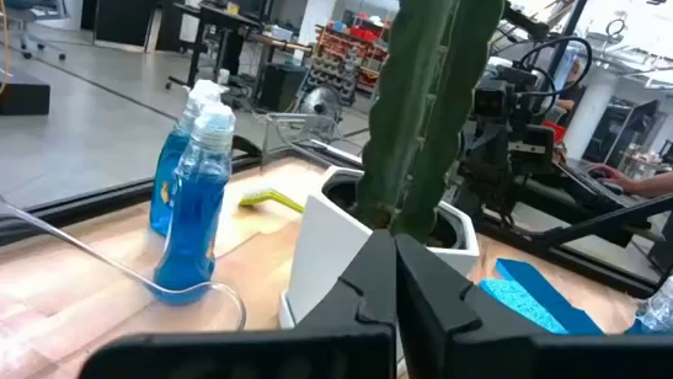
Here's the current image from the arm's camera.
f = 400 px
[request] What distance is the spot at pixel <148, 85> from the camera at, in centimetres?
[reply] 331.7
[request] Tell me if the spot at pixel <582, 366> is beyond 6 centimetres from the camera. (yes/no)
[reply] No
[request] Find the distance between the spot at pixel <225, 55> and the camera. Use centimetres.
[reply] 377.3
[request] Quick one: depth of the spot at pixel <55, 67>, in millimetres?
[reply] 3178
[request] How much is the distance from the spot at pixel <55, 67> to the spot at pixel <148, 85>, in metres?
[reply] 0.660
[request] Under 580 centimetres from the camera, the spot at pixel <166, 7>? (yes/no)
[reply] Yes
